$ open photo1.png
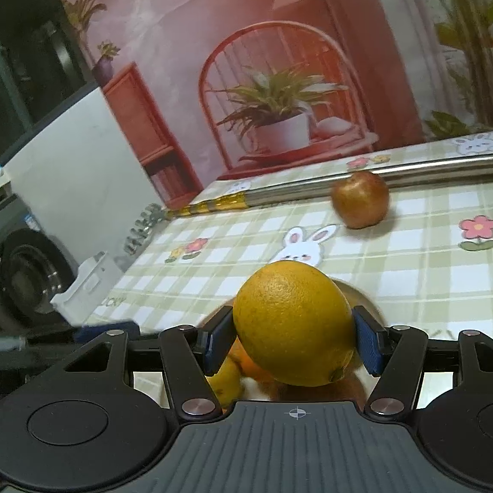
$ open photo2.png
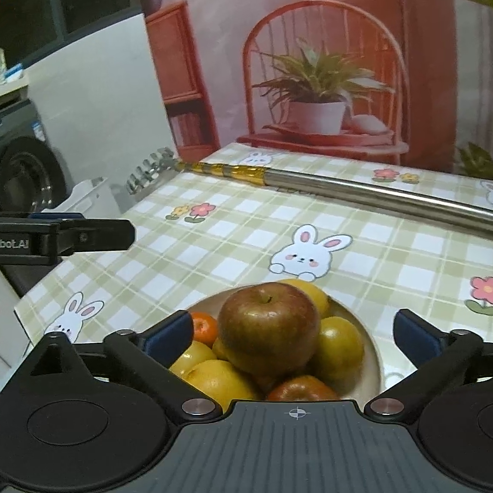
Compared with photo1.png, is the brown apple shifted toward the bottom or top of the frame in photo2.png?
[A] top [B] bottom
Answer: [B]
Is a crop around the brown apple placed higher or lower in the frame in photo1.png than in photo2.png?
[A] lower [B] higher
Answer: [B]
